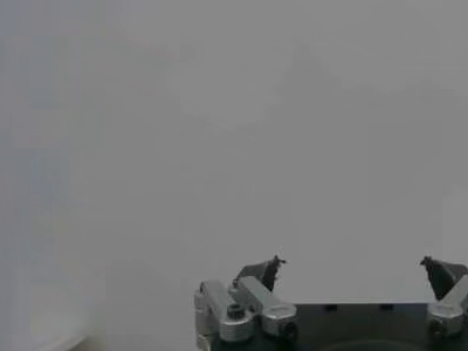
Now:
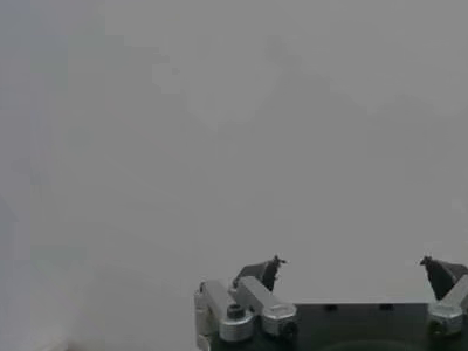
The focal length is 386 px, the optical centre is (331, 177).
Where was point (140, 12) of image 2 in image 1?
[167, 10]
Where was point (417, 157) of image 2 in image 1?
[437, 161]
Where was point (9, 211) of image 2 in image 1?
[35, 201]
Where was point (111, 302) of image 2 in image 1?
[129, 295]
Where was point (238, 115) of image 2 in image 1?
[259, 113]
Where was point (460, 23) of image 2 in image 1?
out of view
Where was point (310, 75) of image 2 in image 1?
[332, 76]
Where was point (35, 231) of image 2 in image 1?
[58, 222]
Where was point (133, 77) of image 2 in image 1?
[158, 74]
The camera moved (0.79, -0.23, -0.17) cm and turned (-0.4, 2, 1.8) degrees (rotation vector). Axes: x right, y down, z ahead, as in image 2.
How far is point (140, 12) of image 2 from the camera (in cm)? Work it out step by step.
Match in image 1: (167, 10)
Lens distortion: small
Without the rotation = (167, 10) rotated by (0.4, -2, -1.8) degrees = (145, 10)
Parallax in x = 145 - 140 = 5 px, too small to triangulate
Estimated depth ≈ 55.4 cm
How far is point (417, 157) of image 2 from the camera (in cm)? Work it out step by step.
Match in image 1: (437, 161)
Lens distortion: small
Without the rotation = (437, 161) rotated by (0.4, -2, -1.8) degrees = (422, 155)
Parallax in x = 422 - 417 = 5 px, too small to triangulate
Estimated depth ≈ 58.1 cm
